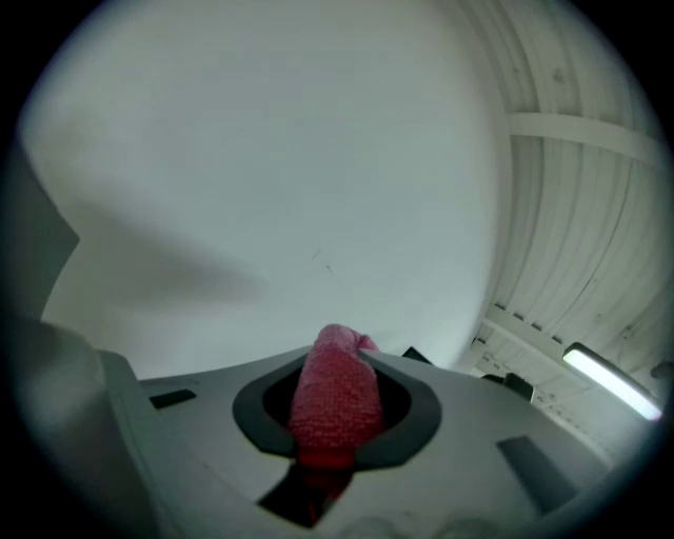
1. Which of the spot at pixel (213, 267) and the spot at pixel (263, 287) is the camera farther from?
(A) the spot at pixel (263, 287)
(B) the spot at pixel (213, 267)
(A) the spot at pixel (263, 287)
2. What's the spatial distance between the spot at pixel (263, 287) and the spot at pixel (251, 274)?
(A) 0.2 inches
(B) 1.9 inches
(C) 1.0 inches
(D) 0.5 inches
(C) 1.0 inches
3. How far away from the viewer does the spot at pixel (216, 298) sit?
(A) 10.8 inches
(B) 6.5 inches
(C) 18.0 inches
(D) 29.9 inches
(B) 6.5 inches
4. Estimate the distance between the camera and the spot at pixel (258, 284).
(A) 7.3 inches
(B) 15.0 inches
(C) 5.1 inches
(D) 10.5 inches
(A) 7.3 inches
5. What is the depth value of the spot at pixel (251, 274)?
(A) 7.0 inches
(B) 12.6 inches
(A) 7.0 inches
